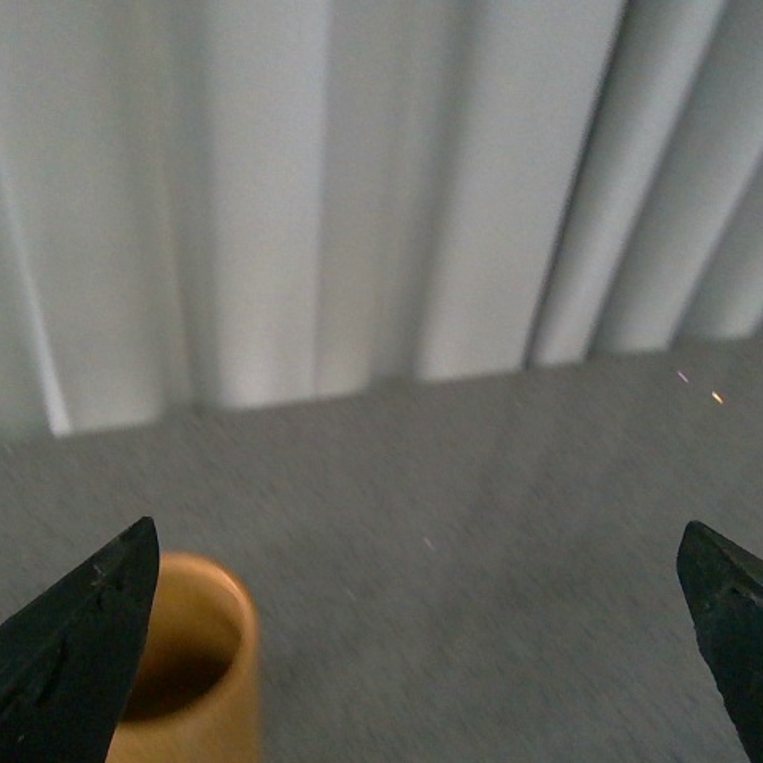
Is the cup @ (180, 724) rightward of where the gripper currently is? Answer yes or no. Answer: no
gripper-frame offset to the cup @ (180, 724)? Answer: left by 6.9 centimetres; down by 14.7 centimetres; forward by 5.9 centimetres
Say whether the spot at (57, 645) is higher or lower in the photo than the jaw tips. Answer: lower
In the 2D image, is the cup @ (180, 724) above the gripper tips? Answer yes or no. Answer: no
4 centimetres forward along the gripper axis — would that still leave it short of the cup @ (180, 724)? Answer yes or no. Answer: yes
